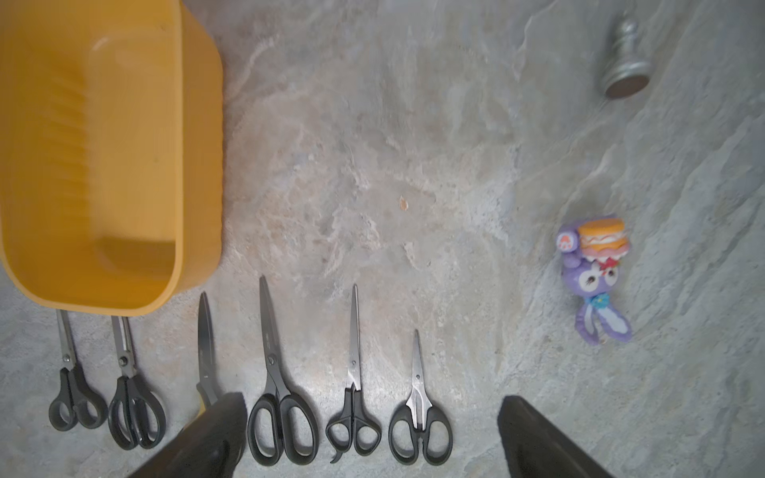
**Question:** Vertically, in the gripper's view, how far is the silver chess pawn from the jaws' center line?
**Answer:** Up: 116mm

**Question:** I need the approach-axis distance from the fingertips to the purple plush toy.
**Answer:** Roughly 109mm

**Question:** How far ahead, along the approach direction, is the silver chess pawn from the gripper fingers?
**Answer:** Roughly 165mm

**Question:** what sideways move puts the gripper in line with the purple plush toy?
**Answer:** Right: 168mm

